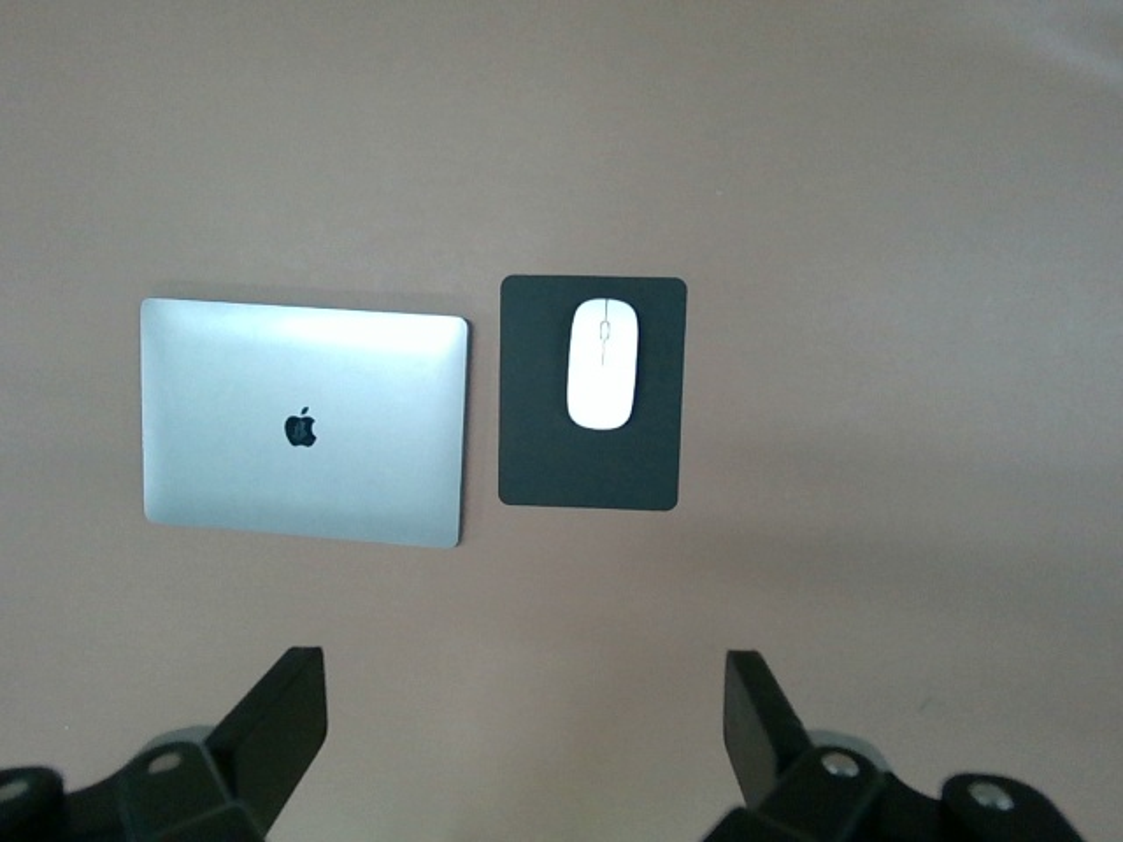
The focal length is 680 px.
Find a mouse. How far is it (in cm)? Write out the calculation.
Location: (604, 365)
Edges: (602, 299), (602, 430)
Span in pixels = 430 - 299 = 131 px
True span ≈ 11.6 cm
Distance from the camera = focal length · true span / span in pixels = 680 · 11.6 / 131 = 60.2 cm
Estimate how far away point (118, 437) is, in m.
0.643
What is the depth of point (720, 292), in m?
0.597
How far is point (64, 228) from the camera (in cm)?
62.2
